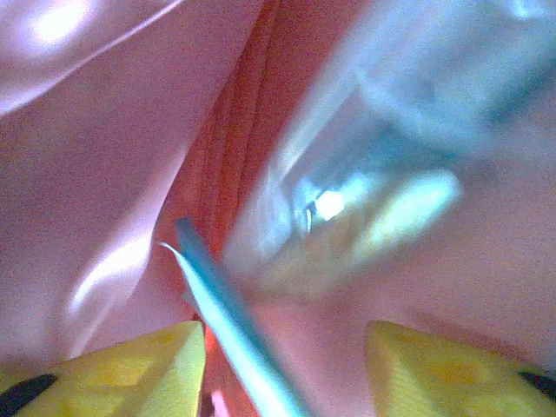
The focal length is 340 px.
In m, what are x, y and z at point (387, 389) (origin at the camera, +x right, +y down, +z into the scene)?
(0.024, 0.040, 0.076)

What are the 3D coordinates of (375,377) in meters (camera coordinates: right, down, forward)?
(0.025, 0.042, 0.086)

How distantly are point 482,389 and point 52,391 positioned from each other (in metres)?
0.076

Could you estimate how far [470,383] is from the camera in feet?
0.205

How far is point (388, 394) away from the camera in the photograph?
7.5cm

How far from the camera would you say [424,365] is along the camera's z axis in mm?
68

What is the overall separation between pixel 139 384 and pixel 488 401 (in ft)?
0.203

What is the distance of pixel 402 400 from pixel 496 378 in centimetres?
1.8

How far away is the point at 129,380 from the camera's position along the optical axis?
0.069 meters

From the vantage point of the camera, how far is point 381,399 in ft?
0.265

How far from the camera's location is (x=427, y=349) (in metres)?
0.073

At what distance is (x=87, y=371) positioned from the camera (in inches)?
2.61

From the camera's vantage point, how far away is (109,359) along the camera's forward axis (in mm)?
72

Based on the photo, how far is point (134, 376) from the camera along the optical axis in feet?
0.230

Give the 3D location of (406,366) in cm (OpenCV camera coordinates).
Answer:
(2.5, 3.0, 6.6)
